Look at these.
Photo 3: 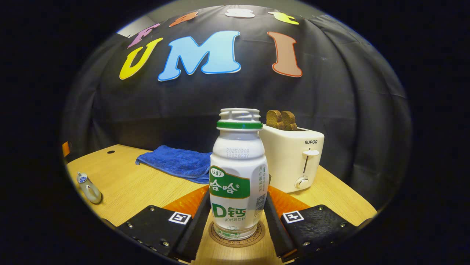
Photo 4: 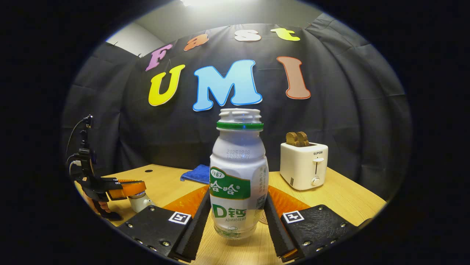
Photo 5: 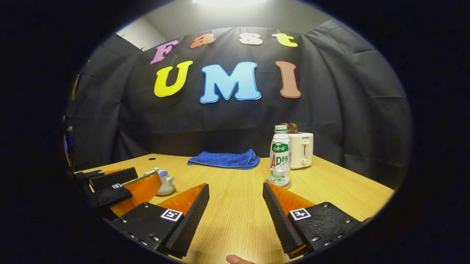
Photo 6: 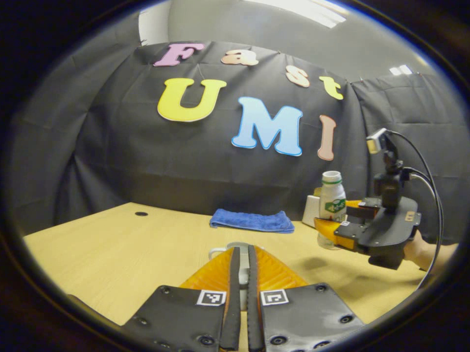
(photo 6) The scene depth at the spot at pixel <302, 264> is 31.9 centimeters.
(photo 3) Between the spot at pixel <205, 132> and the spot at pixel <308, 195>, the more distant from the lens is the spot at pixel <205, 132>.
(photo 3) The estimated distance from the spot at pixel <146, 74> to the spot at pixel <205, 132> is 44.0 centimeters.
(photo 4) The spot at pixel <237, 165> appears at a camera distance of 8.1 centimeters.
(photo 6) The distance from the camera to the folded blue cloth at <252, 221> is 62.7 centimeters.
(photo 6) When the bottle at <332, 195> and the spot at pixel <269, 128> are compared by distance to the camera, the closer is the bottle at <332, 195>.
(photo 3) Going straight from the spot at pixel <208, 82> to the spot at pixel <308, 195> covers 50.2 centimeters.
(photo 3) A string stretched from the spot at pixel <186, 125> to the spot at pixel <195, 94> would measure 14.1 centimeters.
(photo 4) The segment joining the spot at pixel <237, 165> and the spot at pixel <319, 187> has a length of 40.4 centimeters.
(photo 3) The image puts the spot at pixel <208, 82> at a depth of 38.0 centimeters.
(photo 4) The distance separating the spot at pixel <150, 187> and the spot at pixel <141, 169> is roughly 30.4 centimeters.
